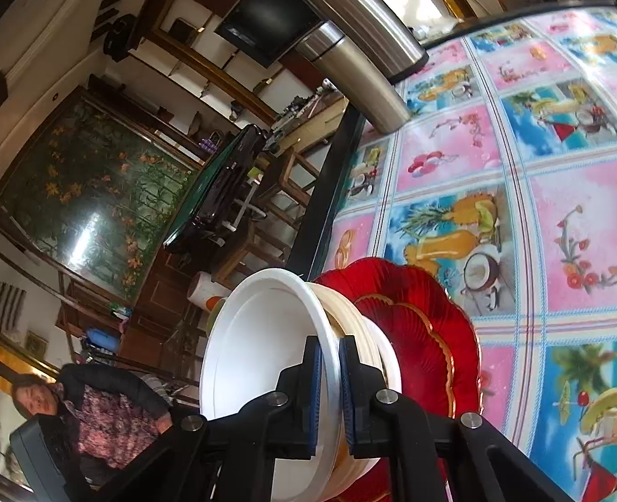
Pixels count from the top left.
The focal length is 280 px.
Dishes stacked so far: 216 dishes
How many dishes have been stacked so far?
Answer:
216 dishes
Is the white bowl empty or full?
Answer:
Empty
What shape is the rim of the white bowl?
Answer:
Round
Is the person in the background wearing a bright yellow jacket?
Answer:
No, it's dark.
How far back from the lens is the red plates at (427, 322)? [mm] A rough figure will do. Answer in JSON.
Answer:
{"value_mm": 165}
